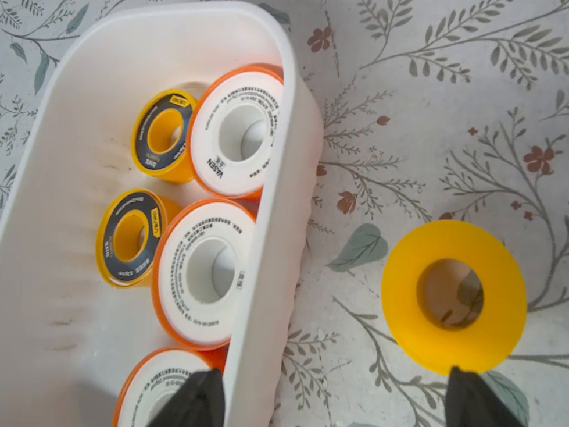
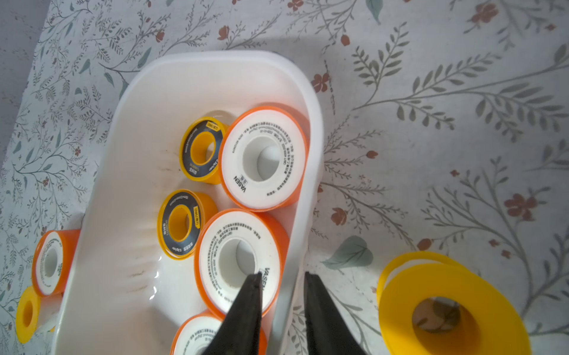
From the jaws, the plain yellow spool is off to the right as seen in the photo.
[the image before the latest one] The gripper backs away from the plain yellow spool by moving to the left.
